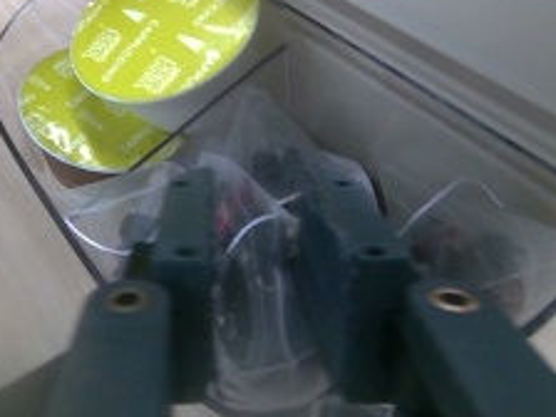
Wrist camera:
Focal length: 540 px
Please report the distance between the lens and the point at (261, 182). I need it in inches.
4.5 inches.

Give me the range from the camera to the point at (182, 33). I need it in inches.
5.3 inches.

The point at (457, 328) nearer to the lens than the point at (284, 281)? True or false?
True.

